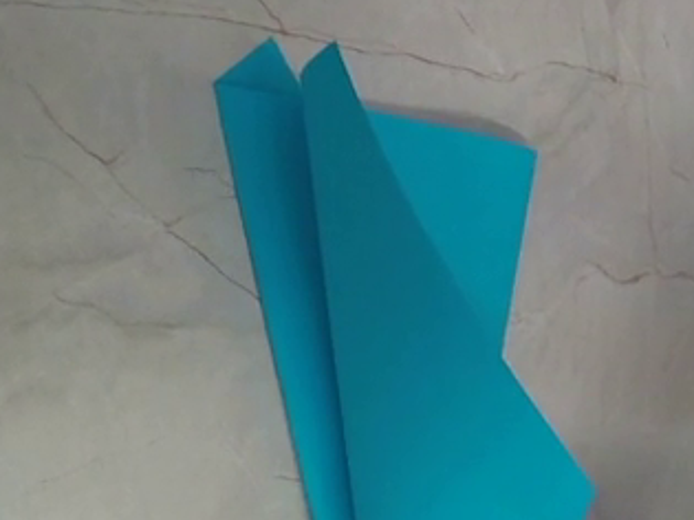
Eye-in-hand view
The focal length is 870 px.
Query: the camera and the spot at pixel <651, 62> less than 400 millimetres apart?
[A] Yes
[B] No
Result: A
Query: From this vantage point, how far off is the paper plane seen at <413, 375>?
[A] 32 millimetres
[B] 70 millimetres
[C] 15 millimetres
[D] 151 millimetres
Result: D
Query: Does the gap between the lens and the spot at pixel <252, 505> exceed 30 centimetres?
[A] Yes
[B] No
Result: B
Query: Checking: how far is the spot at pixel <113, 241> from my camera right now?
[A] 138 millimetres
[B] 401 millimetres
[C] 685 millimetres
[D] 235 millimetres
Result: A
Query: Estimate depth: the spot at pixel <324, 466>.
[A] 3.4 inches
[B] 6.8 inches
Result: B
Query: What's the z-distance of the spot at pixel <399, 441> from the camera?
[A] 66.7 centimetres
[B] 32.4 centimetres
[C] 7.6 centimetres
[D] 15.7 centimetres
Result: D
